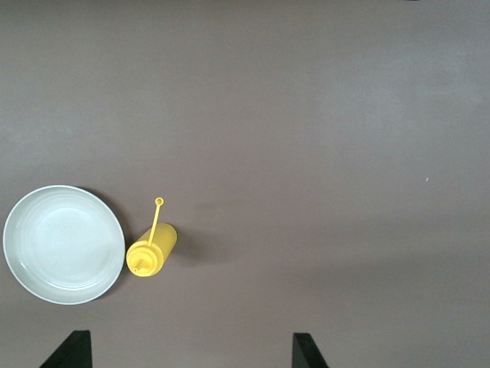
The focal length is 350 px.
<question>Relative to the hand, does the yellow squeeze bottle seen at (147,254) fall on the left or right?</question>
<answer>Left, I think.</answer>
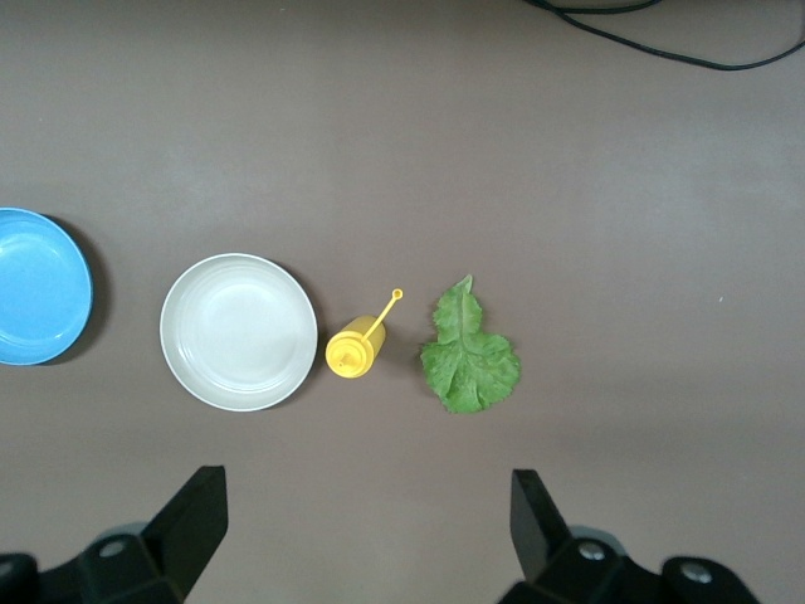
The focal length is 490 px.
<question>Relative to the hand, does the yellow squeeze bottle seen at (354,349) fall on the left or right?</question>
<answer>Left, I think.</answer>
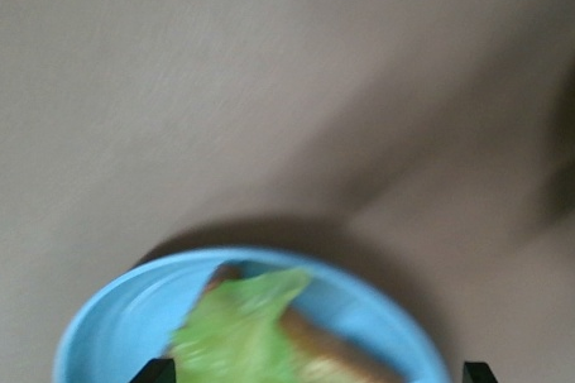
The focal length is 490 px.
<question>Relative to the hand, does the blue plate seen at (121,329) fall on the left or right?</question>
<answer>Left, I think.</answer>
